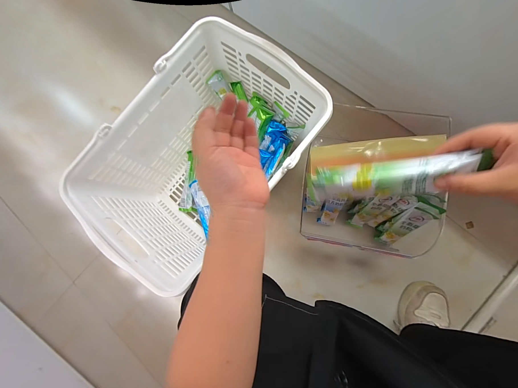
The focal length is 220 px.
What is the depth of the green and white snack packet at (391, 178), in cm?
24.8
